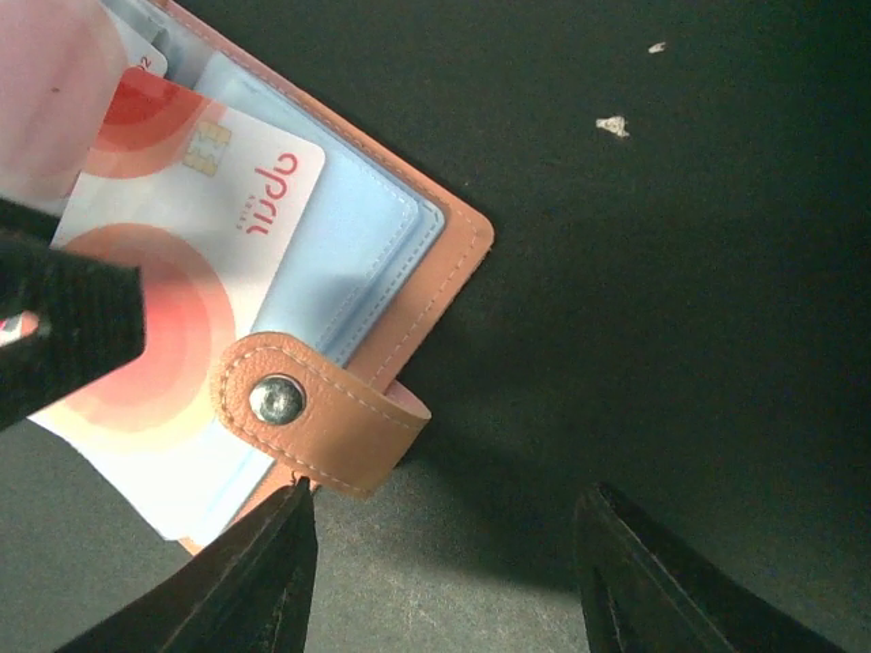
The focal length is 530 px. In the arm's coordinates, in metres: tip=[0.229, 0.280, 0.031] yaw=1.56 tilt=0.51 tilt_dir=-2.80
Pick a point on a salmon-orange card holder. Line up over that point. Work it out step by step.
Salmon-orange card holder: pixel (408, 272)
Going straight down, the gripper lands at: (464, 481)
Error right in the picture ~ -0.010 m
Error up in the picture ~ 0.045 m
Picture right, in the arm's axes = (cos(yaw), sin(yaw)) = (cos(1.56), sin(1.56)) = (0.011, 1.000)
Picture up, in the arm's axes = (-sin(yaw), cos(yaw)) = (-1.000, 0.011)
Move = error right * picture right + error up * picture up = -0.010 * (0.011, 1.000) + 0.045 * (-1.000, 0.011) = (-0.045, -0.010) m
Goal = tip + move = (0.229, 0.280) + (-0.045, -0.010) = (0.184, 0.270) m
Length of the move = sqrt((-0.045)**2 + (-0.010)**2) = 0.046 m
Lined up already (within 0.02 m)? 0.046 >= 0.02, so no
